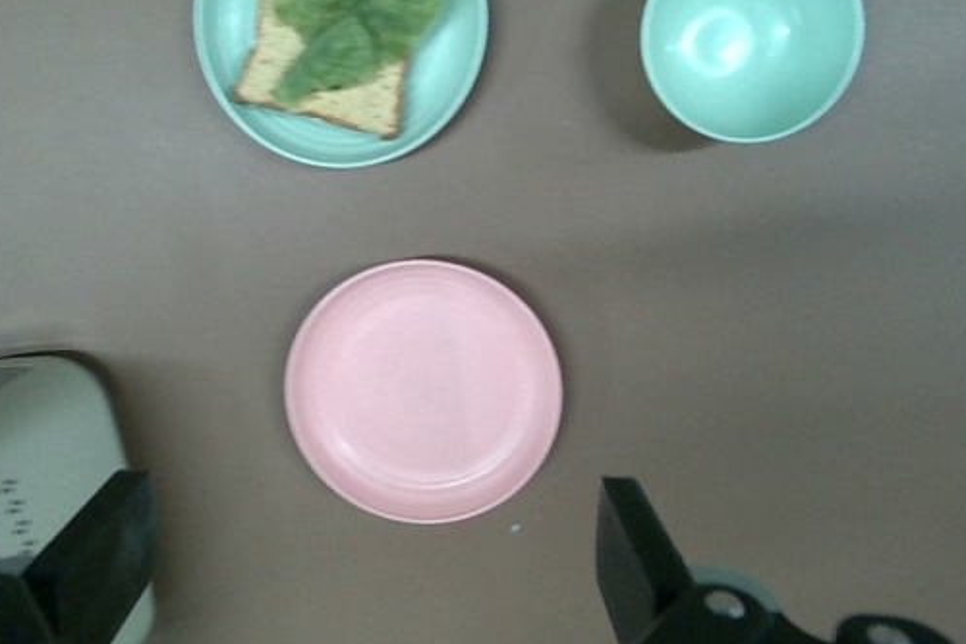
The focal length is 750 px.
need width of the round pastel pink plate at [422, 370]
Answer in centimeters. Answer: 20.2 centimeters
